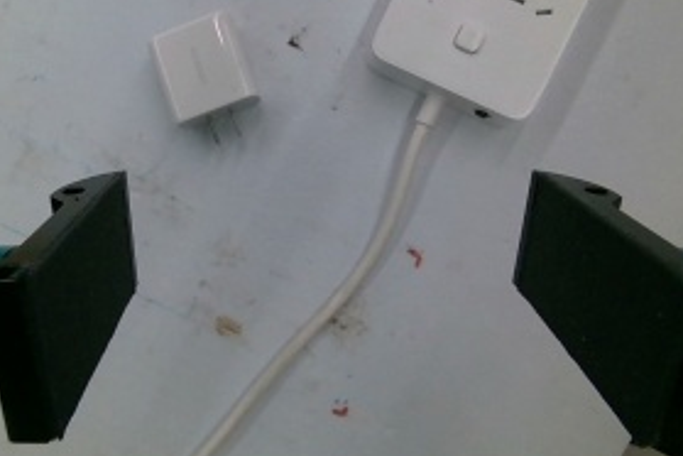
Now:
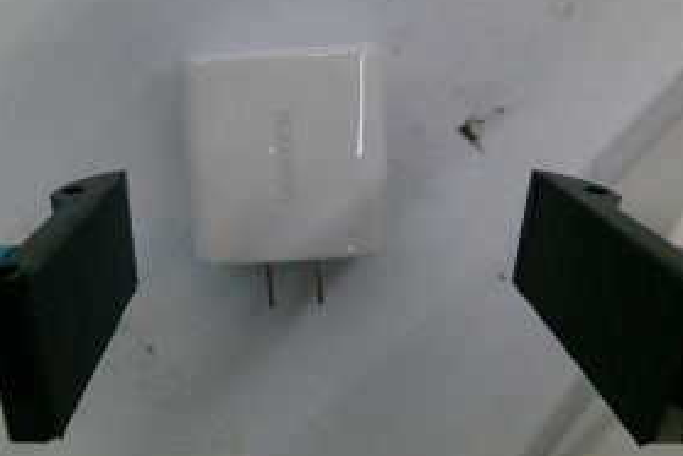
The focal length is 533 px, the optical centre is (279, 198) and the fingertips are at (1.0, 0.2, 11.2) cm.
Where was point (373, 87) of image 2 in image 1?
[224, 28]
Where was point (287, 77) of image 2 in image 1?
[189, 34]
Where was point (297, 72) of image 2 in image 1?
[192, 31]
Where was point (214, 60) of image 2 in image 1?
[160, 37]
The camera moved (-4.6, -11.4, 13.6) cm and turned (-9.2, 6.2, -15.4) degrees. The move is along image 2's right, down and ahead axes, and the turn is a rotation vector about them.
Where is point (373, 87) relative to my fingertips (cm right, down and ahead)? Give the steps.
Match in image 1: (224, 28)
Lens distortion: small
Corrected for the turn = (224, 28) rotated by (9.2, -6.2, 15.4) degrees = (223, -92)
Parallax in y = -92 − 87 = -179 px
Pixels from centre = -92 − 198 = -290 px
Depth = (focal length × move down − pixels from centre × move ahead) / parallax = (533 × (-11.4) − (-290) × 13.6) / (-179) = (-6076.2 − (-3944)) / (-179) = -2132.2 / (-179) = 11.9 cm
Right of the camera = (x − centre x) × depth / focal length = (373 − 279) × 11.9 / 533 = 2.1 cm
Down from the camera = (y − centre y) × depth / focal length = (87 − 198) × 11.9 / 533 = -2.5 cm
Offset = (right, down, depth) − fingertips = (2.1, -2.5, 11.9) − (1.0, 0.2, 11.2) = (1.1, -2.7, 0.7) cm
Between the fingers? no
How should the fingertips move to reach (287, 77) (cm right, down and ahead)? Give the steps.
Match in image 1: (189, 34)
Lens distortion: small
Corrected for the turn = (189, 34) rotated by (9.2, -6.2, 15.4) degrees = (184, -98)
Parallax in y = -98 − 77 = -175 px
Pixels from centre = -98 − 198 = -296 px
Depth = (focal length × move down − pixels from centre × move ahead) / parallax = (533 × (-11.4) − (-296) × 13.6) / (-175) = (-6076.2 − (-4025.6)) / (-175) = -2050.6 / (-175) = 11.7 cm
Right of the camera = (x − centre x) × depth / focal length = (287 − 279) × 11.7 / 533 = 0.2 cm
Down from the camera = (y − centre y) × depth / focal length = (77 − 198) × 11.7 / 533 = -2.7 cm
Offset = (right, down, depth) − fingertips = (0.2, -2.7, 11.7) − (1.0, 0.2, 11.2) = (-0.8, -2.9, 0.5) cm
Between the fingers? no
